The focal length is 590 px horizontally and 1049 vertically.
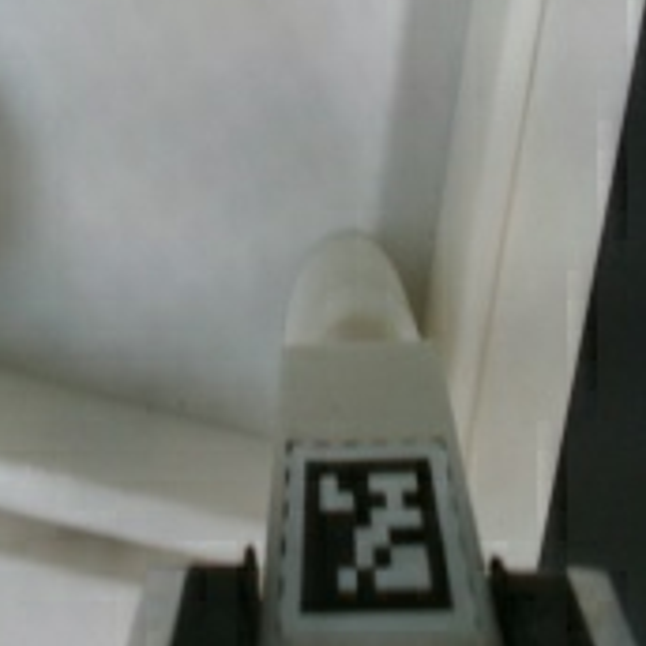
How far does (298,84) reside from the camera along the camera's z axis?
0.470ft

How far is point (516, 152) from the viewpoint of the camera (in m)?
0.123

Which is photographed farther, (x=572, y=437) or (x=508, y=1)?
(x=572, y=437)

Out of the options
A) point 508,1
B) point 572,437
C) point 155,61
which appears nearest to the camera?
point 508,1

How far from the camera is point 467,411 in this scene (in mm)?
134

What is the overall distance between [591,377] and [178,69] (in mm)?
120

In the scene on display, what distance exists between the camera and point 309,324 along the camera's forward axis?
121 mm

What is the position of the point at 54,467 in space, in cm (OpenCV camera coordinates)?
(-5.9, 1.8, 13.2)

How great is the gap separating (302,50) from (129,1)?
0.132ft

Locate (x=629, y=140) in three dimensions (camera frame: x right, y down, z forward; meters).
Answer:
(0.080, -0.027, 0.154)

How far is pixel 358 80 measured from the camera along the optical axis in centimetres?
14.4

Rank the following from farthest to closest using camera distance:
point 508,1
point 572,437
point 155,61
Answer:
1. point 572,437
2. point 155,61
3. point 508,1

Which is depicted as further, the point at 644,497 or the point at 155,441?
the point at 644,497

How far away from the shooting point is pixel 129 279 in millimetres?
149

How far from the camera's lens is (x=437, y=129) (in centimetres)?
14.7

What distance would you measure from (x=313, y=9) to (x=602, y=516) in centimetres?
11.7

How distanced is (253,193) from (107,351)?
44 millimetres

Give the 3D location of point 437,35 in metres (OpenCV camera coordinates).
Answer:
(0.028, -0.039, 0.143)

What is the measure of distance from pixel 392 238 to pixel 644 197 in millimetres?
68

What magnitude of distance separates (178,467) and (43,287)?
0.043 m

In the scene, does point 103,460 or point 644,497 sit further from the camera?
point 644,497

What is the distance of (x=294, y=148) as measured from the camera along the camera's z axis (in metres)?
0.146

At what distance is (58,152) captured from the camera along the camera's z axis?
142 mm
